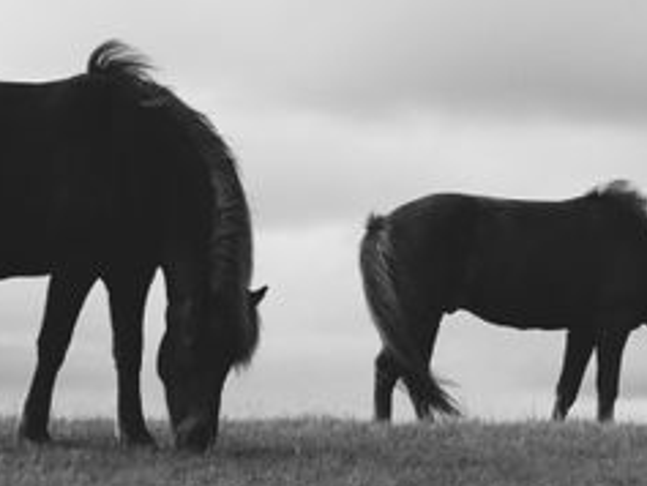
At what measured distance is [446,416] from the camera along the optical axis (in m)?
19.3

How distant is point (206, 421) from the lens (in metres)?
13.8

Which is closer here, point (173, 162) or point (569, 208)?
point (173, 162)

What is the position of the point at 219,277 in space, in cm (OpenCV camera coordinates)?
(-77, 25, 1378)

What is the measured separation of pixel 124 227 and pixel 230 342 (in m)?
1.36

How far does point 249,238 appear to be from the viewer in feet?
46.6

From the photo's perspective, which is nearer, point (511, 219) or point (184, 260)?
point (184, 260)

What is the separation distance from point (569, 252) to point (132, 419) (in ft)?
25.8

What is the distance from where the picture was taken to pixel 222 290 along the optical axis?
13.7 m

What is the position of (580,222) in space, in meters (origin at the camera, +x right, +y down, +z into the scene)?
(2.97, -0.24, 21.29)

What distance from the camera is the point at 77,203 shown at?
14.1 metres

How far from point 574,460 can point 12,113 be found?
5146 millimetres

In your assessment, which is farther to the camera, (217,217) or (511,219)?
(511,219)

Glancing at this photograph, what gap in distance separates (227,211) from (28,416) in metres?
2.22

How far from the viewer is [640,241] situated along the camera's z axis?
70.0 feet

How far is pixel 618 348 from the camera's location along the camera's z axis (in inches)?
812

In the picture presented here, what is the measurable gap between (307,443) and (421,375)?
4455mm

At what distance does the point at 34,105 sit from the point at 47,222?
94cm

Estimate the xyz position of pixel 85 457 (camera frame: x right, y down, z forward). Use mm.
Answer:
(-1755, 1586, 13788)

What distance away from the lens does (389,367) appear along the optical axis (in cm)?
2021

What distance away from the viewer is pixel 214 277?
1382cm
